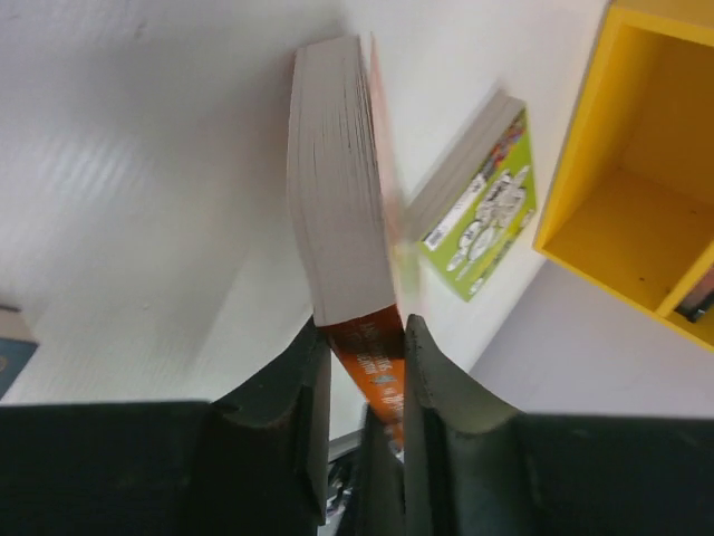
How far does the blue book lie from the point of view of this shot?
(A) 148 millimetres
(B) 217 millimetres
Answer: A
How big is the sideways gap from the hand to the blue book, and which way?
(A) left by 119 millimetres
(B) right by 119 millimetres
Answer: A
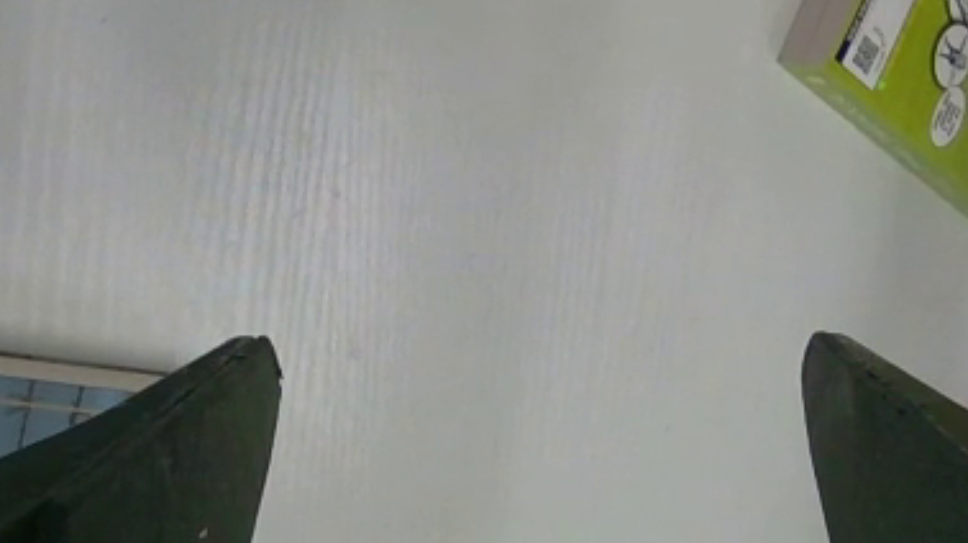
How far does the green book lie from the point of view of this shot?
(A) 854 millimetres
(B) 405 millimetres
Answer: B
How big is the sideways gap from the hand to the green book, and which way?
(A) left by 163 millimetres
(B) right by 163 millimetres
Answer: B
